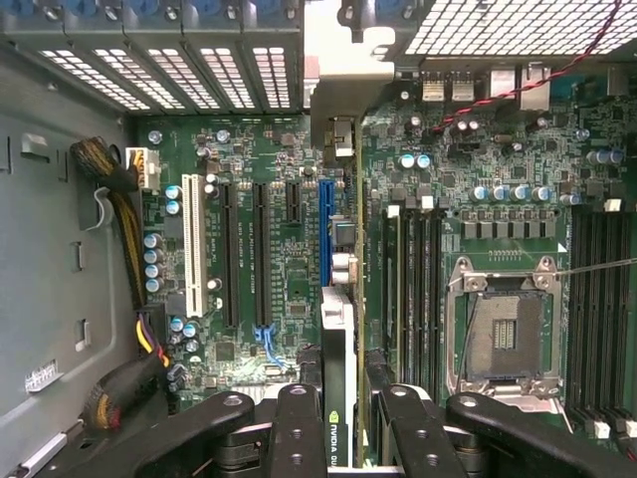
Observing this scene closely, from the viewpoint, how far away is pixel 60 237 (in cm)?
17.5

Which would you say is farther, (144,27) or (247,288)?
(247,288)

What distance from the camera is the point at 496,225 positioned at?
24.7cm

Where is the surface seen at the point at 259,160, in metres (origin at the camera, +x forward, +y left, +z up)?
(0.245, 0.036, 0.052)

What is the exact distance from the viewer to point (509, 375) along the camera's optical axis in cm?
25.6

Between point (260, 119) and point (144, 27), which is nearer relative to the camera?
point (144, 27)

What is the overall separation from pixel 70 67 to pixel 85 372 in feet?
0.463

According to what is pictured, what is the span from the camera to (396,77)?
0.218 metres

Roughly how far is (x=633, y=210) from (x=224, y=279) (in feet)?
0.836

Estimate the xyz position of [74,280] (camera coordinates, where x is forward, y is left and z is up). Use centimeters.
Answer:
(18.5, 11.6, -1.7)

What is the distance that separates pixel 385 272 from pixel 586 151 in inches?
6.01

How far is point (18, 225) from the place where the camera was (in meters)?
0.149

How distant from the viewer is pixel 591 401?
10.17 inches

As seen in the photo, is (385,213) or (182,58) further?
(385,213)

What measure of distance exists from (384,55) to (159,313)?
18.8 cm

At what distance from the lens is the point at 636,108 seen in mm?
251

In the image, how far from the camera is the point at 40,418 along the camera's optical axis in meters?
0.158
